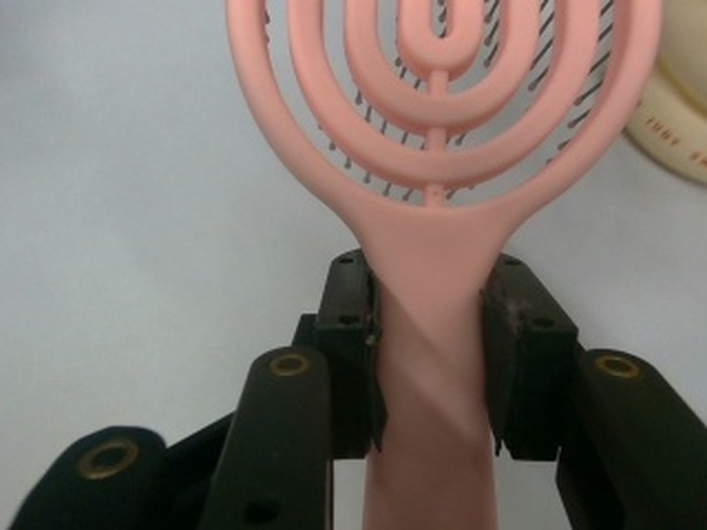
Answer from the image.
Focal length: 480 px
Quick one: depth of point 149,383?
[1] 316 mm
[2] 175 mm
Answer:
2
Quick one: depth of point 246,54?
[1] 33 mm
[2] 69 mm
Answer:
2
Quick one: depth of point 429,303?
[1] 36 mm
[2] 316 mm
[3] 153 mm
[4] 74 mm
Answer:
4
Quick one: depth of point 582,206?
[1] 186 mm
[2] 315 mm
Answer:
1
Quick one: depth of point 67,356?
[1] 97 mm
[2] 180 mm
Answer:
2
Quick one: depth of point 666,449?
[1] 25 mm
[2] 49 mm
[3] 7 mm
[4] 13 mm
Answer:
2
